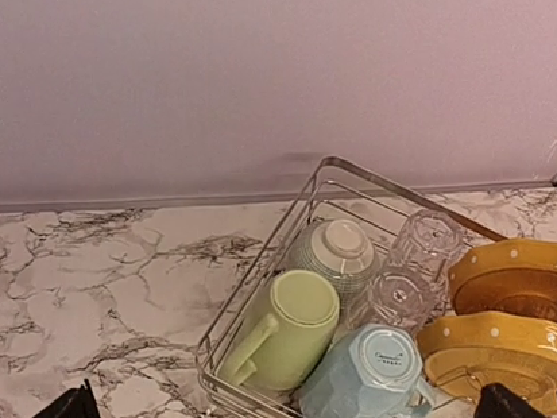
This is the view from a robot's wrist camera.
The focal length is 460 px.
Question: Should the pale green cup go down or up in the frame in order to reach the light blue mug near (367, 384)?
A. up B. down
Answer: B.

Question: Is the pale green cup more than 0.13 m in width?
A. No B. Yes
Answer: A.

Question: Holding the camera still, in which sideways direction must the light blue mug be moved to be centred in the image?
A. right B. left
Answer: B.

